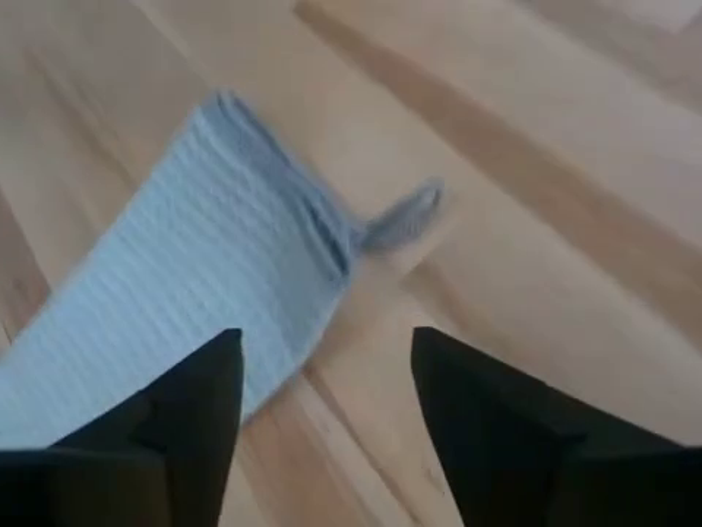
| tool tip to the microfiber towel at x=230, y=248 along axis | 3.2 inches |
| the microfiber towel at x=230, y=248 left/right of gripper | Left |
